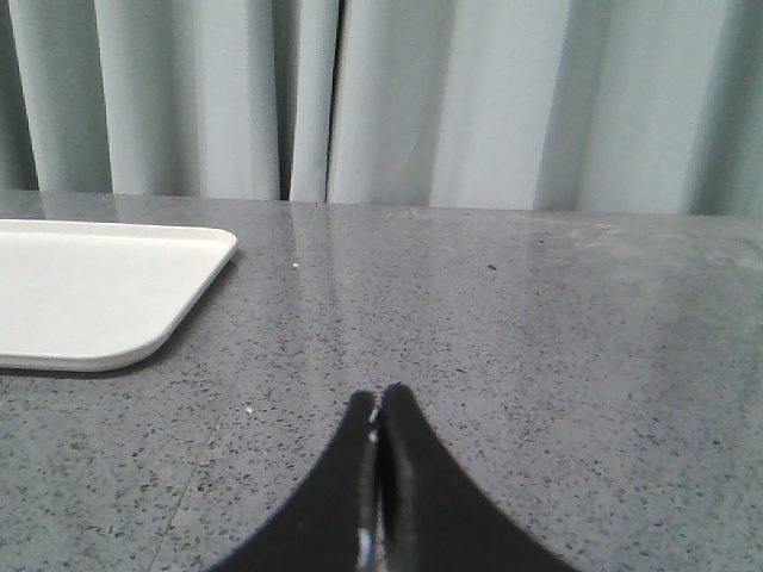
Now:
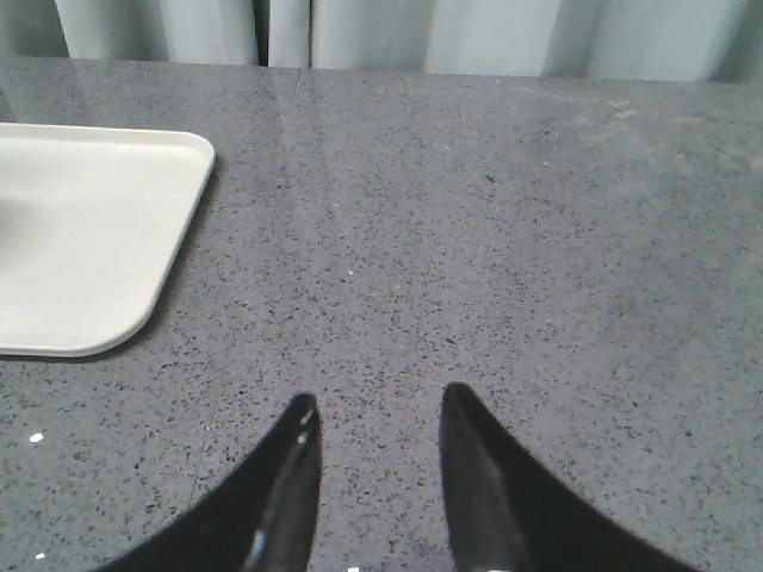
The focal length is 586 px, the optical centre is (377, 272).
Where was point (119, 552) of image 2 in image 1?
[107, 522]
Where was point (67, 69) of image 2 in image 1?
[108, 200]
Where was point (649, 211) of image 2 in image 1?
[646, 290]
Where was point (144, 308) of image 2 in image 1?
[160, 333]
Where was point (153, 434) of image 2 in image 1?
[155, 431]
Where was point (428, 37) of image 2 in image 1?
[430, 179]
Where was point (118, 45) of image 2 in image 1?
[157, 186]
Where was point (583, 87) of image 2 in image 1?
[572, 216]
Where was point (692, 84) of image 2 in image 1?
[672, 215]
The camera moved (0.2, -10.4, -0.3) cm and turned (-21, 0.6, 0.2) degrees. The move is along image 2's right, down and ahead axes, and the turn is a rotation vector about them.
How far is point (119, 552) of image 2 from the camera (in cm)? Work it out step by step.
In image 1: (107, 522)
Lens distortion: small
Corrected for the turn = (107, 522) rotated by (21, -0.6, -0.2) degrees = (122, 295)
Disparity in y = 295 - 552 = -257 px
Pixels from centre = 295 - 272 = 23 px
Depth = (focal length * move down - pixels from centre * move ahead) / disparity = (586 * (-10.4) - 23 * (-0.3)) / (-257) = (-6094.4 - (-6.9)) / (-257) = -6087.5 / (-257) = 23.7 cm
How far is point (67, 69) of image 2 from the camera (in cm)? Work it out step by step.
In image 1: (108, 200)
Lens distortion: small
Corrected for the turn = (108, 200) rotated by (21, -0.6, -0.2) degrees = (66, -40)
Disparity in y = -40 - 69 = -109 px
Pixels from centre = -40 - 272 = -312 px
Depth = (focal length * move down - pixels from centre * move ahead) / disparity = (586 * (-10.4) - (-312) * (-0.3)) / (-109) = (-6094.4 - 93.6) / (-109) = -6188 / (-109) = 56.8 cm
